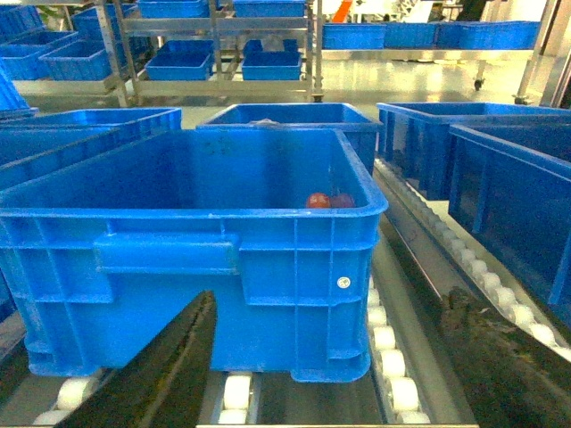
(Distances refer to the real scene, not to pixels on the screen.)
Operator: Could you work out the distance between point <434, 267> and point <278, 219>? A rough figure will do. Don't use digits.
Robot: thirty-one centimetres
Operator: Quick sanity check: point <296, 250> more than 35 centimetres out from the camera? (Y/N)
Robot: N
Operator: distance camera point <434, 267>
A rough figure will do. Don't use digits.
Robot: forty-eight centimetres
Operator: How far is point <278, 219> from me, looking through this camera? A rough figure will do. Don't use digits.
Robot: twenty-five centimetres
